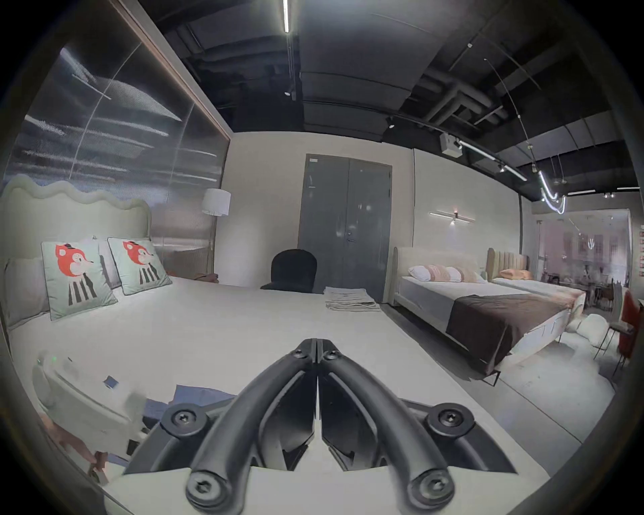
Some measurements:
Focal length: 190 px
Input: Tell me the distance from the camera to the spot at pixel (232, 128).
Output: About 2.63m
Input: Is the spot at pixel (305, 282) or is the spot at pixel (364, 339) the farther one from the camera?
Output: The spot at pixel (305, 282)
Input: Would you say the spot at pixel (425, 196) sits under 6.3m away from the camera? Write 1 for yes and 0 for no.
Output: 1
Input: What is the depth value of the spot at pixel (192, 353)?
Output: About 0.43m
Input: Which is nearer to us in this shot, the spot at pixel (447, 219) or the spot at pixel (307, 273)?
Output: The spot at pixel (307, 273)
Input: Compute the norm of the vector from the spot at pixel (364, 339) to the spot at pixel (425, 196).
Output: About 3.06m
